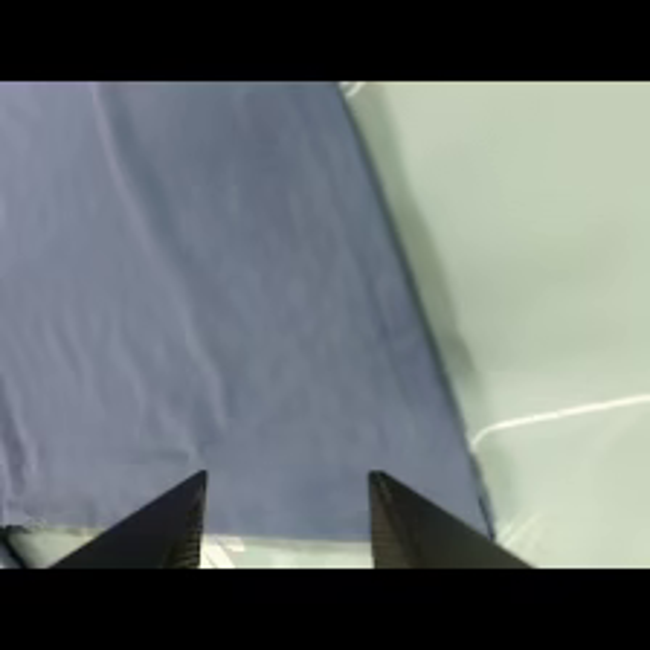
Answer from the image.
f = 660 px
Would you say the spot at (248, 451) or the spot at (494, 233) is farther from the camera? The spot at (248, 451).
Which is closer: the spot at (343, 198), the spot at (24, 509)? The spot at (343, 198).
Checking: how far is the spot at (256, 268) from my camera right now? 26.2cm.
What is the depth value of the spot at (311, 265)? 24.3cm.
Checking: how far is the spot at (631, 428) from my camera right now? 18.4cm.
